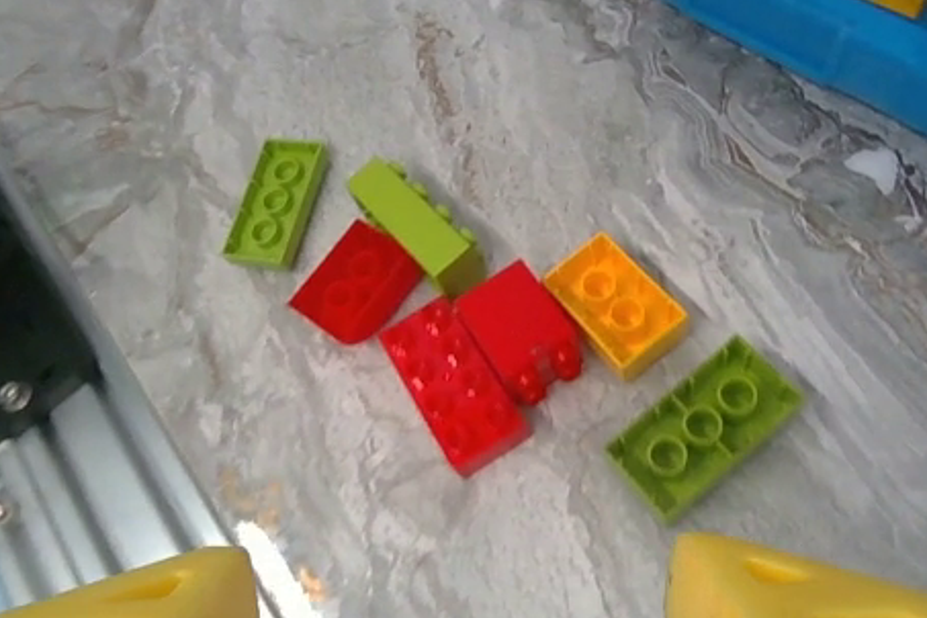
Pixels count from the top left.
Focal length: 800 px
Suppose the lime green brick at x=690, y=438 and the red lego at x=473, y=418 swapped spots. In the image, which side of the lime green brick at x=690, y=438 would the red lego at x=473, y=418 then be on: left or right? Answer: right
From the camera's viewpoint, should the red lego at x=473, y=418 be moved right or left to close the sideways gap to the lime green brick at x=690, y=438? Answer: right
